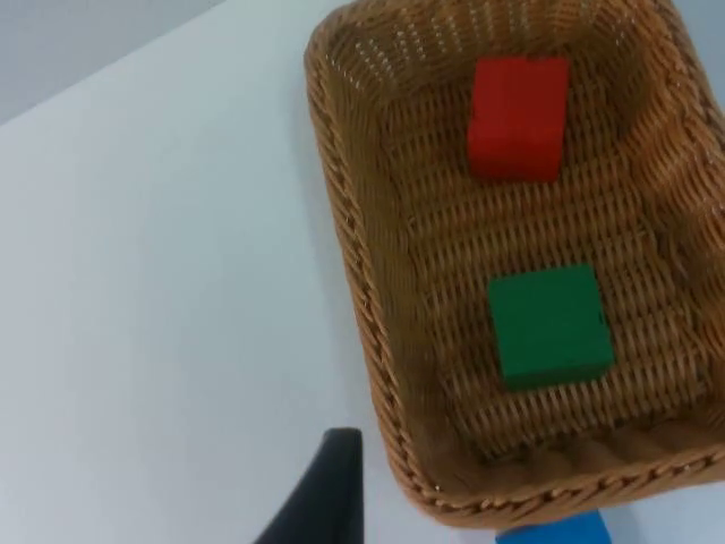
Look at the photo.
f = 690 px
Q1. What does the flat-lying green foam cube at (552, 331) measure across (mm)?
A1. 49 mm

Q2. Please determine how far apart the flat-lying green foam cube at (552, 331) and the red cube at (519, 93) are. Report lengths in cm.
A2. 12.9 cm

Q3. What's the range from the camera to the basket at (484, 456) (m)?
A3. 0.364 m

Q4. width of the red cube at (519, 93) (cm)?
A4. 4.7 cm

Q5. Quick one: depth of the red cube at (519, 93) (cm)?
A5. 36.6 cm

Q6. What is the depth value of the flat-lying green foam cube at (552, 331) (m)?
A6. 0.325 m

